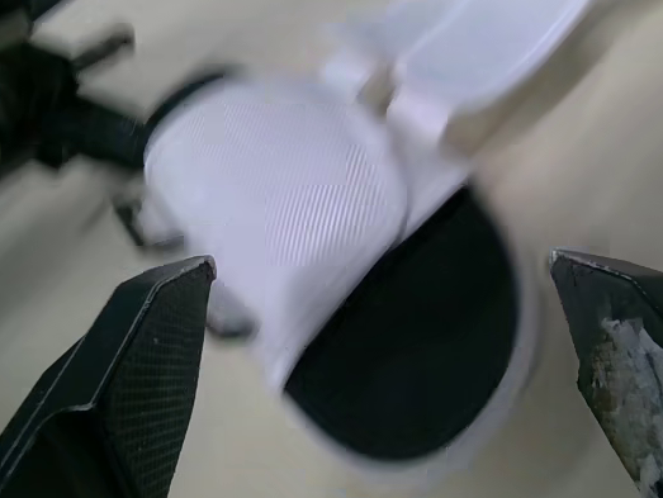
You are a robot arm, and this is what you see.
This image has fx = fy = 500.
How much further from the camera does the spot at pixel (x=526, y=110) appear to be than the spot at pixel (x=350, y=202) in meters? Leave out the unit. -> 0.050
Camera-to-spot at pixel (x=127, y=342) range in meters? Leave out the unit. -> 0.067
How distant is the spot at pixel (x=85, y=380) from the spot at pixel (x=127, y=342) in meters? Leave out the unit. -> 0.007
